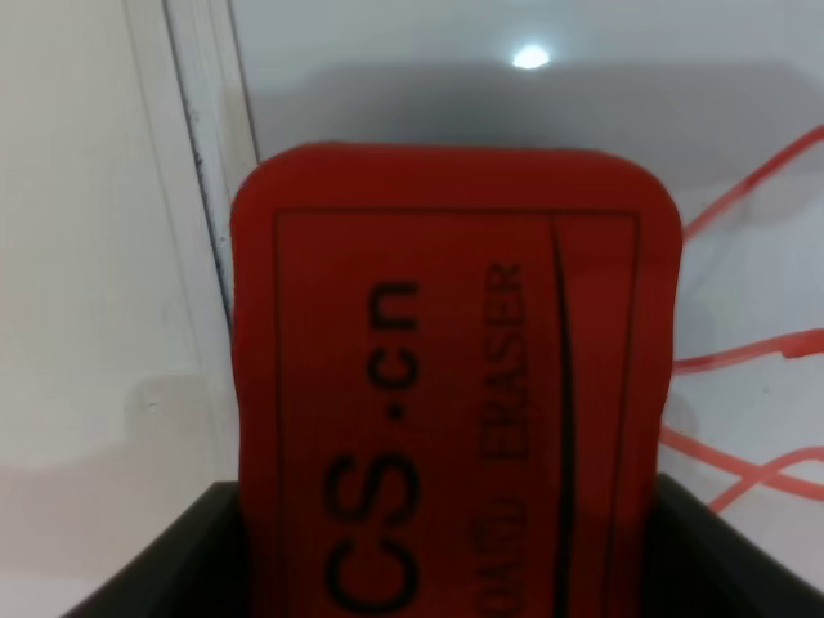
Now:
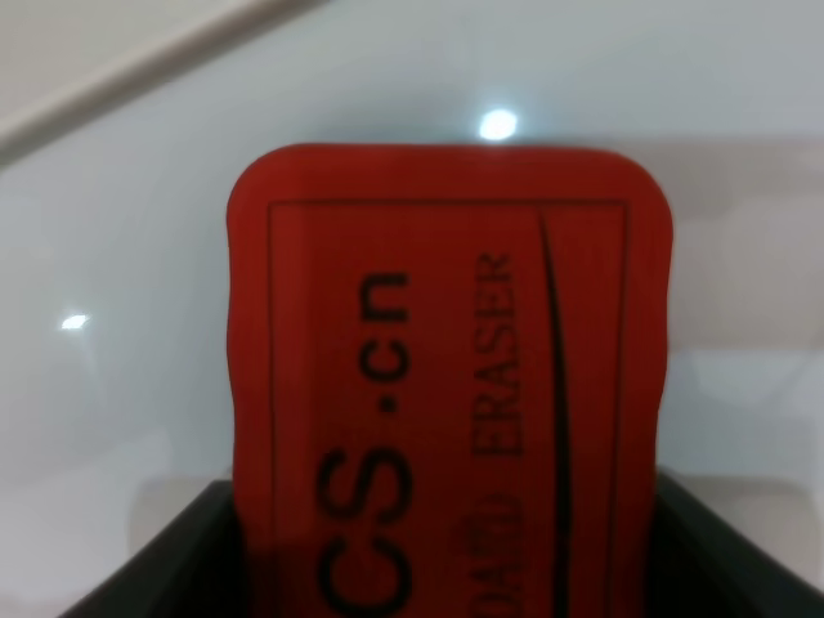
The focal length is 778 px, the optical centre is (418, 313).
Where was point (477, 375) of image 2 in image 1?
moved
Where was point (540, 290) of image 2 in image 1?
moved
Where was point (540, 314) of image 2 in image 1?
moved
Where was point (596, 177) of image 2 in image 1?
moved
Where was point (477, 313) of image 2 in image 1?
moved
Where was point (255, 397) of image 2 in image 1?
moved
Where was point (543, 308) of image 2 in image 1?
moved
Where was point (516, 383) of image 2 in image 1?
moved
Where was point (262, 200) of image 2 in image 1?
moved
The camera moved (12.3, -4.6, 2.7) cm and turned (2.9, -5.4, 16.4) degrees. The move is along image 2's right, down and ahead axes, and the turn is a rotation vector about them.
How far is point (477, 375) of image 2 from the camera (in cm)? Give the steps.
In image 1: it moved, so can't triangulate
Depth ≈ 9.1 cm
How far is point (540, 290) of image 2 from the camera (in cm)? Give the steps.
In image 1: it moved, so can't triangulate
Depth ≈ 9.0 cm
